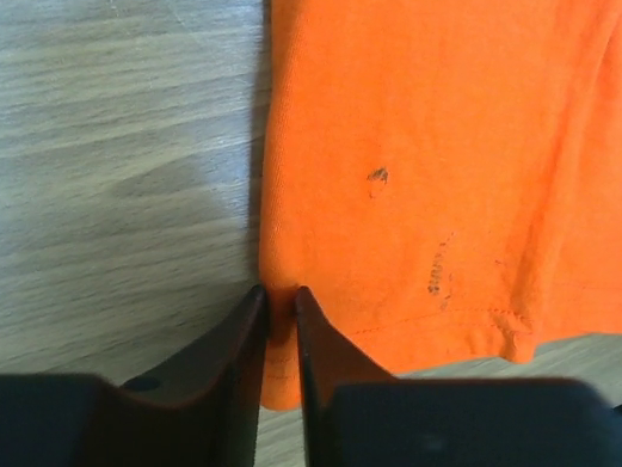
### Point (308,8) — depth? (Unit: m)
About 0.121 m.

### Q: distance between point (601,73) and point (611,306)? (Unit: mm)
About 104 mm.

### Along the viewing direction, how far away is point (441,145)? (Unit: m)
About 0.153 m.

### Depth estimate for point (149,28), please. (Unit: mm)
About 113 mm.

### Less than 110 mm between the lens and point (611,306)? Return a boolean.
False

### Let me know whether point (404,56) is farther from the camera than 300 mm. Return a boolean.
False

